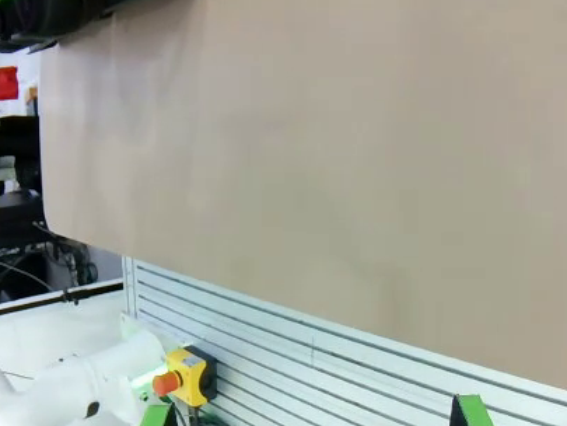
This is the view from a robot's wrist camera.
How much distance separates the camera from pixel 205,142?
569 mm

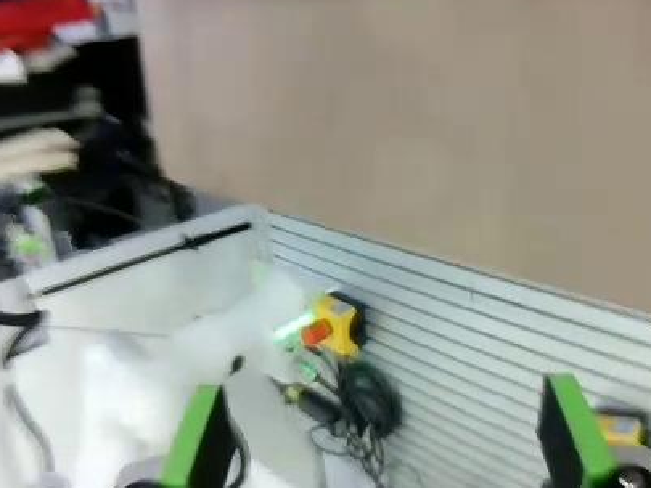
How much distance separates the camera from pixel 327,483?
1222 mm

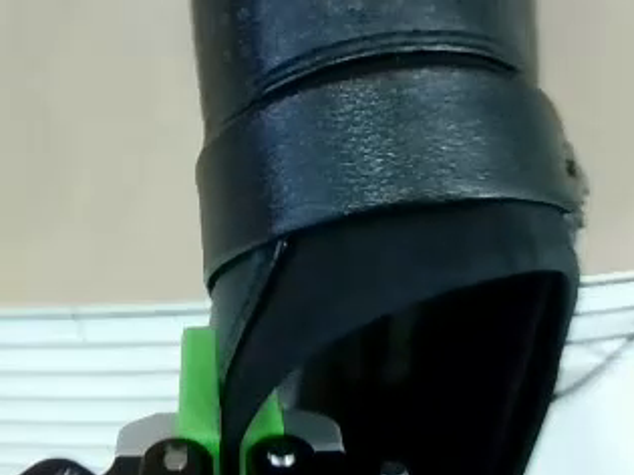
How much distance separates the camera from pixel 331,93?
104 mm

